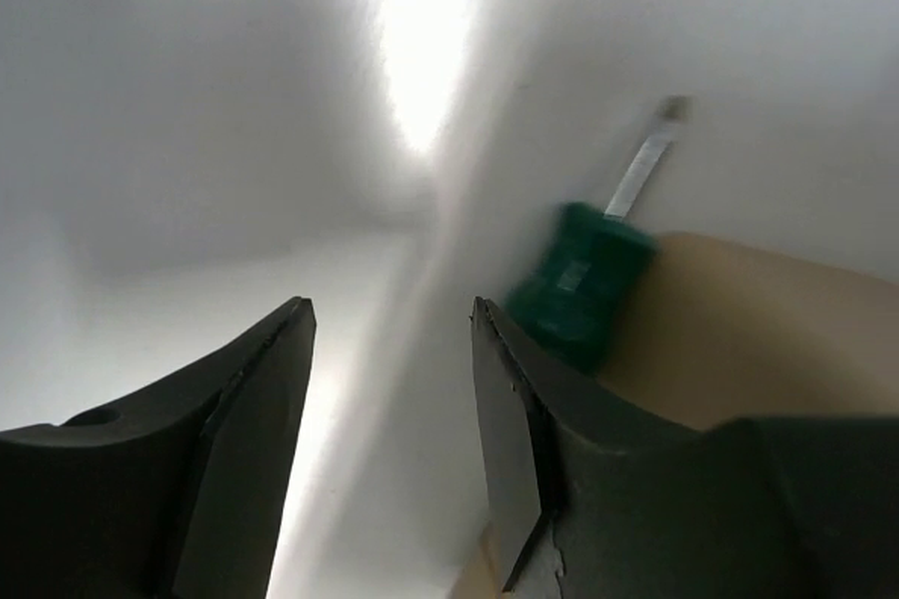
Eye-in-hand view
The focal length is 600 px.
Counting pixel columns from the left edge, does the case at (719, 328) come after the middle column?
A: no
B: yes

B

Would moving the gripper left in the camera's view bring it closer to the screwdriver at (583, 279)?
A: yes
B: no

B

